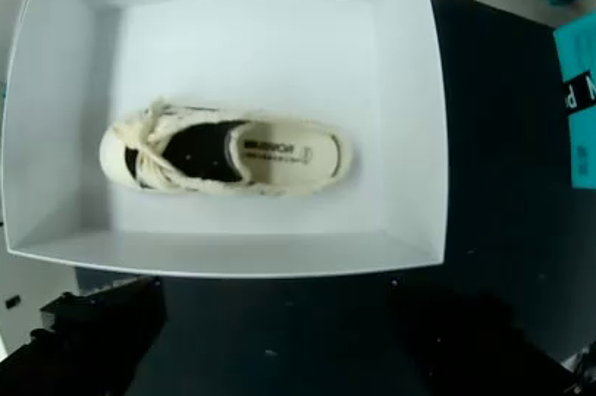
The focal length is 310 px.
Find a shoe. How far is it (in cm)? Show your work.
Location: (169, 147)
Opposite edges: (220, 193), (230, 111)
Size in pixels = sqrt((230 - 220)^2 + (193 - 111)^2) = 83 px
Actual size: about 7.4 cm
Depth = focal length * actual size / size in pixels = 310 * 7.4 / 83 = 27.6 cm
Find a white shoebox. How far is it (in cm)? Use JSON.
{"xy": [300, 18], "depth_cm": 34.3}
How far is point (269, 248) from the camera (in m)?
0.28
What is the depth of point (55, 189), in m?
0.29
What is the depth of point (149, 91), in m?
0.34
